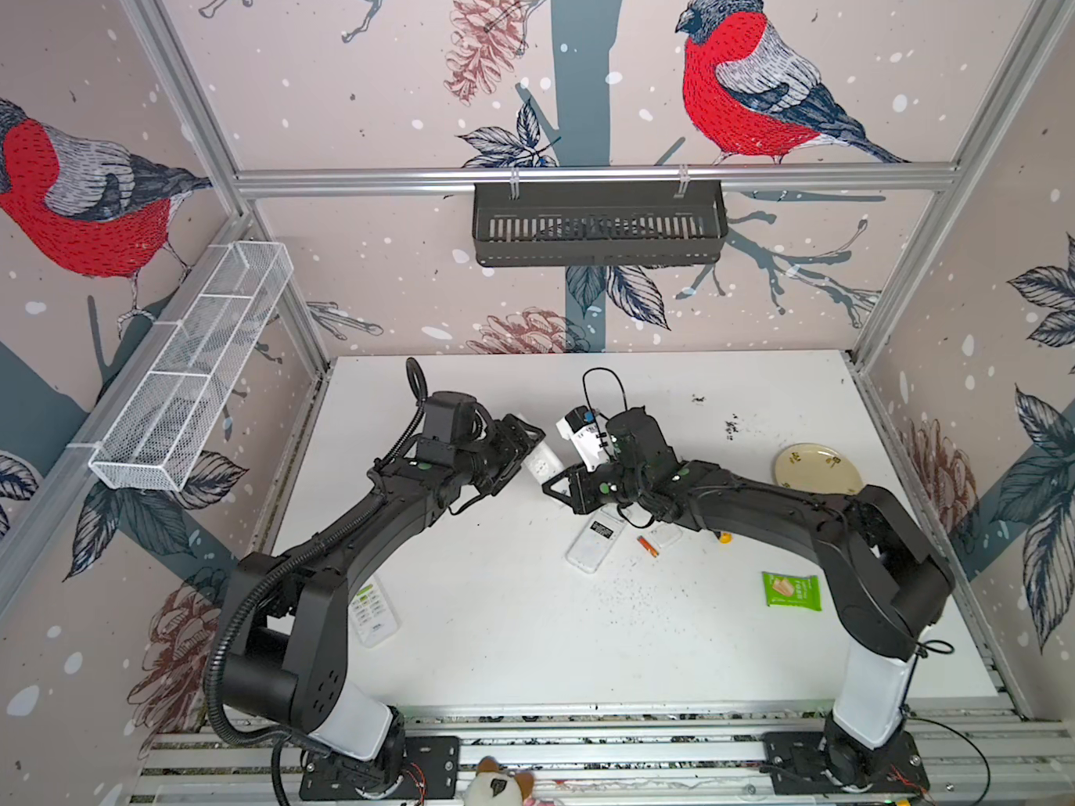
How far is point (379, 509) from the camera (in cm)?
57.5
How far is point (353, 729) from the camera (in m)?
0.58
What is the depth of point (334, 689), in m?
0.48
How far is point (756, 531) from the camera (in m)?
0.60
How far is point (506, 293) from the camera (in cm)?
114.9
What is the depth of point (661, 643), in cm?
85.0
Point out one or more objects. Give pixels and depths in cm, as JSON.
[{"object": "green snack packet", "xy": [798, 591], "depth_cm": 88.4}, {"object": "brown white plush dog", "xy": [494, 798], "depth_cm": 69.3}]
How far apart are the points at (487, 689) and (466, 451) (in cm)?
35.2
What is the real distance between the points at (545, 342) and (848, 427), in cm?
63.7
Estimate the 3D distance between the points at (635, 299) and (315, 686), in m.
0.92
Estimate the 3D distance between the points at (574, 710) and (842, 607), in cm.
44.9
